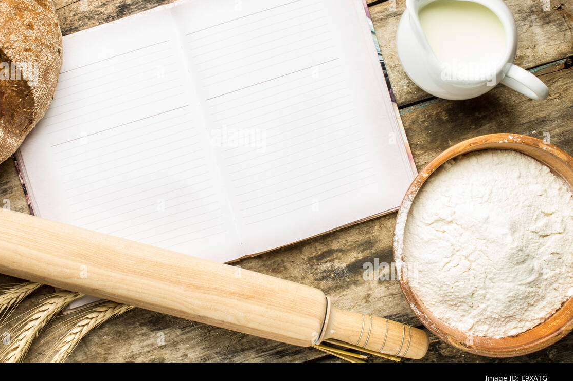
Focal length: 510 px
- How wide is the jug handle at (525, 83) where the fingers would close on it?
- 0.6 inches
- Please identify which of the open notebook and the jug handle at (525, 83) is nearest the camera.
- The jug handle
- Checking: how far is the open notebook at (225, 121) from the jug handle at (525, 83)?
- 8.6 inches
